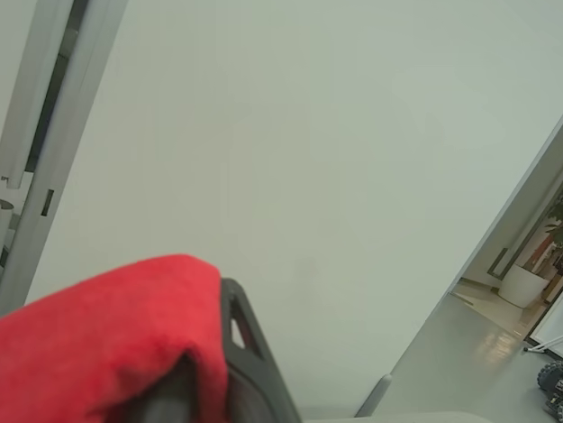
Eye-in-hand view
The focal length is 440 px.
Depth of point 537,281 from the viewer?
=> The camera is 4150 mm from point 537,281.
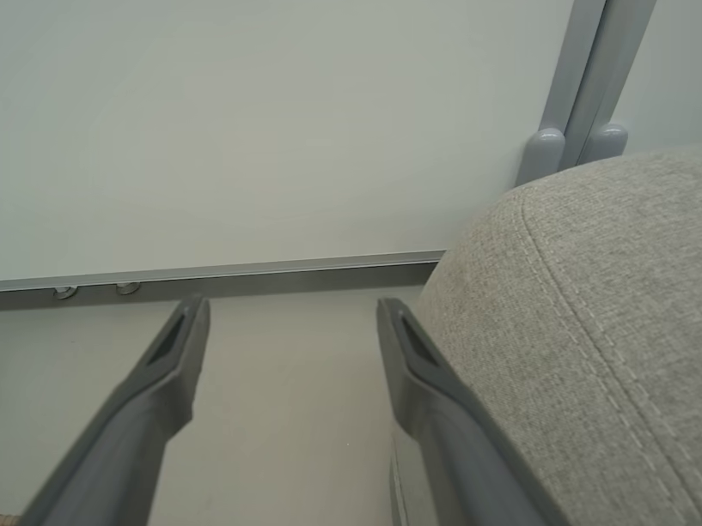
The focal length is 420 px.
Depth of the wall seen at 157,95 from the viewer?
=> The camera is 402 mm from the wall seen at 157,95.
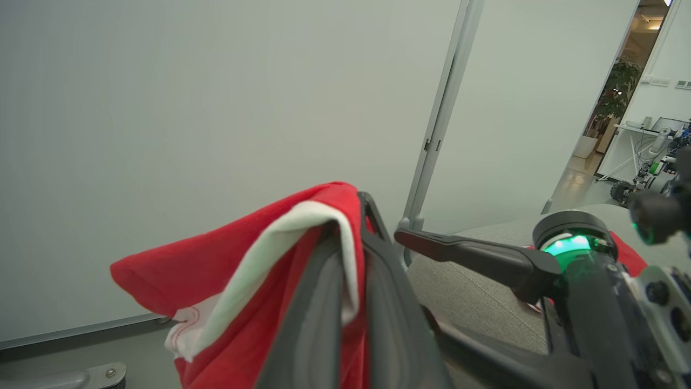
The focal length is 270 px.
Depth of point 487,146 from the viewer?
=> The camera is 905 mm from point 487,146.
